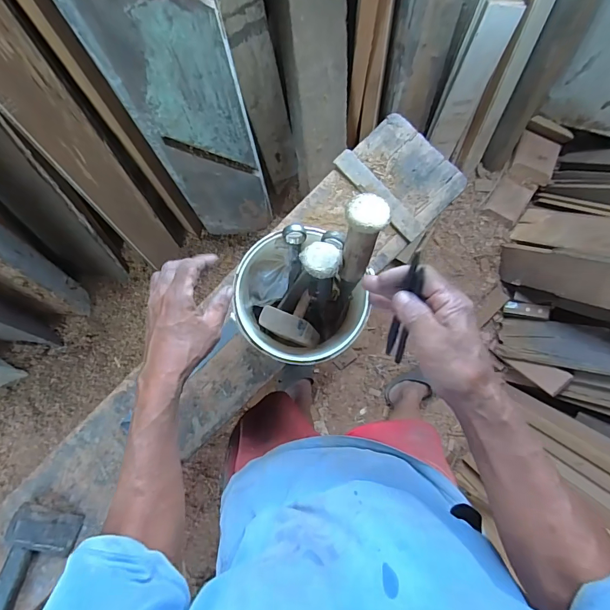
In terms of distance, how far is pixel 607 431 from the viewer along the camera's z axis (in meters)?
1.072

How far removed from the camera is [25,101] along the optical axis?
1.946 ft

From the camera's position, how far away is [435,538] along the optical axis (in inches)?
13.07

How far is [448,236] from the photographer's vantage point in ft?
3.954

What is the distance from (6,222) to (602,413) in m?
1.531

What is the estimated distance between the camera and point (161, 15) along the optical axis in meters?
0.530

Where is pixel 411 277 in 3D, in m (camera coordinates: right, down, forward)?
(0.101, -0.026, 0.383)

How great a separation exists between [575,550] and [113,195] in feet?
3.048

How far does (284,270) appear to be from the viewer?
55.4 cm

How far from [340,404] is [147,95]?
0.992 m

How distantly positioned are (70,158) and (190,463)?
971 mm

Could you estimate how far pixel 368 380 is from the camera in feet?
4.171

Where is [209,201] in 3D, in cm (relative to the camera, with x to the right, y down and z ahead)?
(-24.3, -25.8, 97.9)

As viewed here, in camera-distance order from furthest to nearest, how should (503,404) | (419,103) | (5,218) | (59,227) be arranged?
1. (419,103)
2. (59,227)
3. (5,218)
4. (503,404)

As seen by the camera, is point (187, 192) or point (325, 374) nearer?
point (187, 192)

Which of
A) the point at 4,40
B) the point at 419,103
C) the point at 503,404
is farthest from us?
the point at 419,103

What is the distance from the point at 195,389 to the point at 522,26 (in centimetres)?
99.0

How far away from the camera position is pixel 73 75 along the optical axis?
24.24 inches

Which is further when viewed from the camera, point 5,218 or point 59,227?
point 59,227

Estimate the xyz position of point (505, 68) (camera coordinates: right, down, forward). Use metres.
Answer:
(0.449, -0.533, 0.918)

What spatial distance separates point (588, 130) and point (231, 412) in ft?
3.911

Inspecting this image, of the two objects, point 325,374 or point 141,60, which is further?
point 325,374

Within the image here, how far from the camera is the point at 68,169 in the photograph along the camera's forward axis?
72.8 cm
